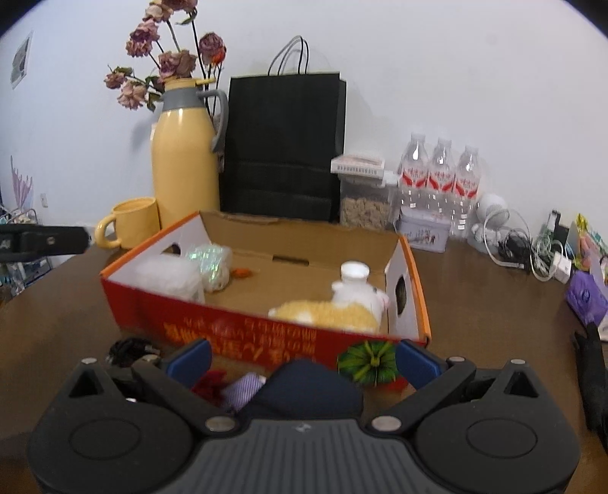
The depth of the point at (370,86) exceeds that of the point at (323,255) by 9.1 cm.
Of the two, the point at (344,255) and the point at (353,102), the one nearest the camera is the point at (344,255).
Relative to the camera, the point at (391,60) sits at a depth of 47.3 cm.
